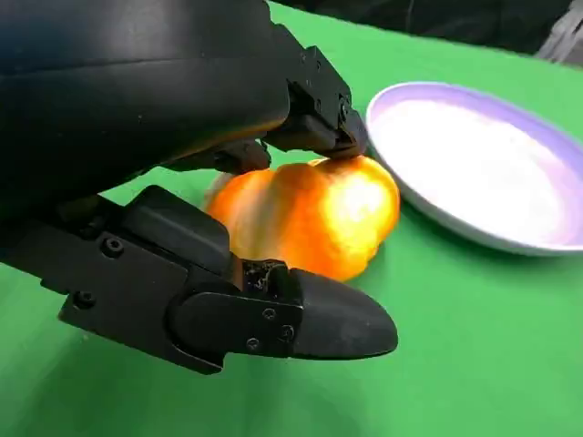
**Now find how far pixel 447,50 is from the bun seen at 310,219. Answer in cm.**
~45.2 centimetres

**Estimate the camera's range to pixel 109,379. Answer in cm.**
It's roughly 14.1 centimetres from the lens.

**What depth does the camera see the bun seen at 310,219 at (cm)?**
Roughly 14.7 centimetres from the viewpoint.

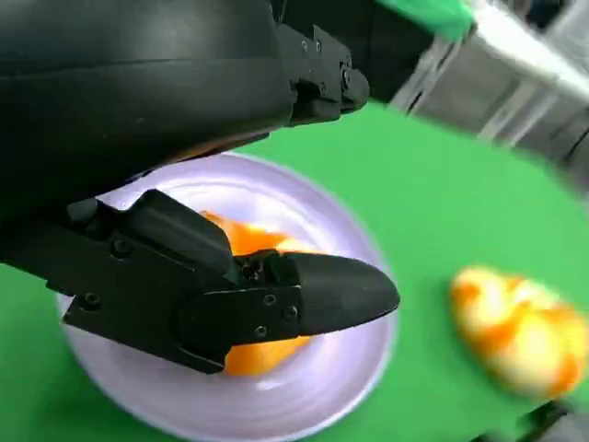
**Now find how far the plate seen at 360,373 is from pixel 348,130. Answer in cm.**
~30.0 centimetres

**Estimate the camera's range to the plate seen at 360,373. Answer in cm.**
It's roughly 20.2 centimetres from the lens.

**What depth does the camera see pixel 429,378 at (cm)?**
Roughly 23.8 centimetres from the viewpoint.

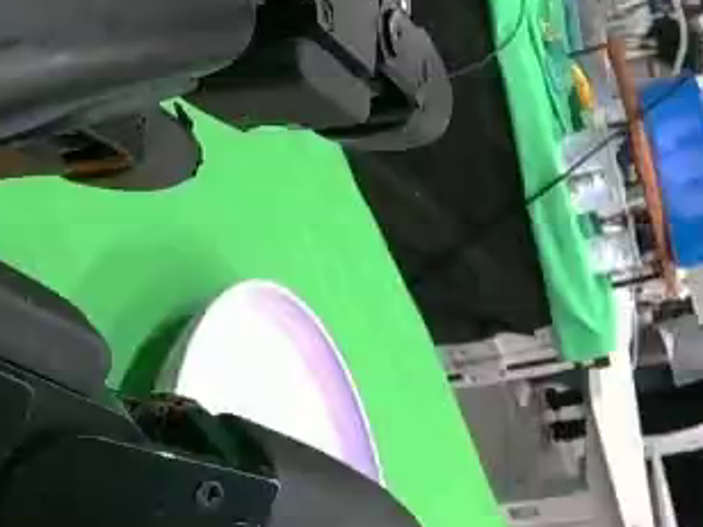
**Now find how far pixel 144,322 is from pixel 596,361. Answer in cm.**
~99.5 centimetres

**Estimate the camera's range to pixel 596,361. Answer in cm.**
It's roughly 122.3 centimetres from the lens.

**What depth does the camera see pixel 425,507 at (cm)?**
Roughly 57.6 centimetres from the viewpoint.

